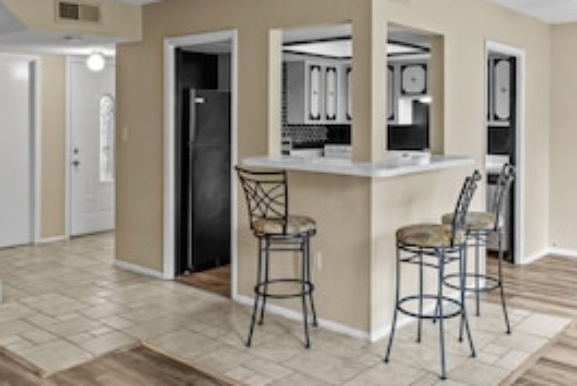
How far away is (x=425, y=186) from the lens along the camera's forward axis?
4.35 meters

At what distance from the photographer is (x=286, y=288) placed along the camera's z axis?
4.64m

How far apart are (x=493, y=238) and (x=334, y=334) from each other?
9.33 ft

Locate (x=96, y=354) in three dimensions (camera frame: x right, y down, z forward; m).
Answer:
(-1.12, 0.94, 3.95)

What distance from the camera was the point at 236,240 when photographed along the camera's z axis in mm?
4836

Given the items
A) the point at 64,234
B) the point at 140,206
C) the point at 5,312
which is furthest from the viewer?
the point at 64,234

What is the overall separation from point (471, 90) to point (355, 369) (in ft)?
8.01

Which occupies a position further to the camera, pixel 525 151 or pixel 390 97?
pixel 390 97

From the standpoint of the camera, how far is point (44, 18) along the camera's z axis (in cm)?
500

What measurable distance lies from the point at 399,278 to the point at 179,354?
4.75 ft

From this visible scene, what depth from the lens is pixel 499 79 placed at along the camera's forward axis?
20.1 ft

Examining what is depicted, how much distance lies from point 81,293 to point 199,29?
234cm

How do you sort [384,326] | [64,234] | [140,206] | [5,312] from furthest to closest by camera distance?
[64,234], [140,206], [5,312], [384,326]

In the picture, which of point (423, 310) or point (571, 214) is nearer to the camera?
point (423, 310)

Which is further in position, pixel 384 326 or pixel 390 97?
pixel 390 97

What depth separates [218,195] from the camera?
19.3ft

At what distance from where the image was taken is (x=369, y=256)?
391 centimetres

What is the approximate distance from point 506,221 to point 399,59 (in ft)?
8.48

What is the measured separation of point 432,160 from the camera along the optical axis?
4299 millimetres

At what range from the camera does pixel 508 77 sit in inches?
233

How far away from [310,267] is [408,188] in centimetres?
89

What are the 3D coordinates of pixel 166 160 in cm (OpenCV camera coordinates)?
(-103, -32, 542)

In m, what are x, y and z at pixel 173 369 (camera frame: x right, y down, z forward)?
(-0.63, 0.98, 3.70)
